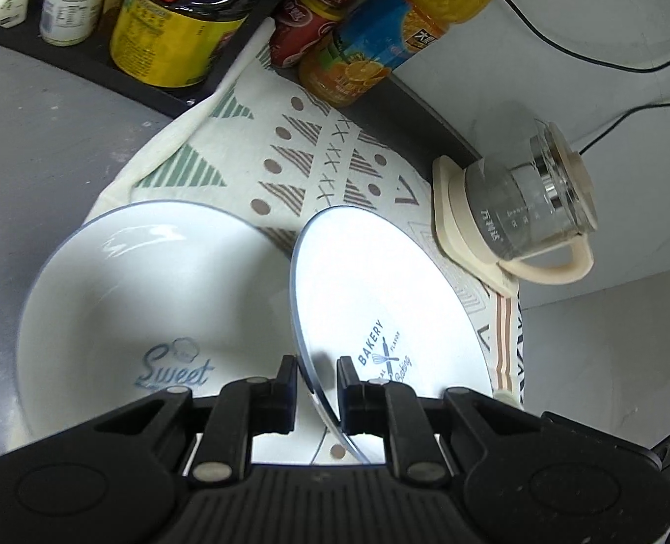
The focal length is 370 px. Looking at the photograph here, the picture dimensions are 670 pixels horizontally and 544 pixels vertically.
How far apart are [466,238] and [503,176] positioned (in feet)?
0.309

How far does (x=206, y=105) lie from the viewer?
0.237 m

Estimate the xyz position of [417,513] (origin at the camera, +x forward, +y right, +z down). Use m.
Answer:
(0.049, 0.014, 0.039)

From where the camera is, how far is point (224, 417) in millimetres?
79

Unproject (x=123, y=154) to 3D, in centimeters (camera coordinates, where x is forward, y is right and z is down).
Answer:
(23.0, -15.7, -8.8)

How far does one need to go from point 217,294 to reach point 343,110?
27.1cm

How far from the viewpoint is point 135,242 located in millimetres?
203

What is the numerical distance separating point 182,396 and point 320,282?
10.5 cm

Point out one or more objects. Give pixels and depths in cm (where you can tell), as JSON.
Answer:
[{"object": "glass kettle", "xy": [525, 216]}, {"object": "larger white bowl", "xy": [137, 304], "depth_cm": 20.1}, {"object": "cloth", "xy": [323, 167], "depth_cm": 35.4}, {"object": "plate", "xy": [373, 294], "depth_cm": 20.8}]

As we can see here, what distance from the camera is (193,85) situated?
0.251 metres

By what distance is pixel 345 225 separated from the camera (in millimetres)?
196

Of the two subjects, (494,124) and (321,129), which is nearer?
(321,129)

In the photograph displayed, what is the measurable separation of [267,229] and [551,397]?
1.031 meters

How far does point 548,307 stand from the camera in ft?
3.390

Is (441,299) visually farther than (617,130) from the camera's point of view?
No

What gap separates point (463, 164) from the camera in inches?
20.68

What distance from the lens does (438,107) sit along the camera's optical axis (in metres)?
0.467

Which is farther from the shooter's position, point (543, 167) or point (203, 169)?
point (543, 167)
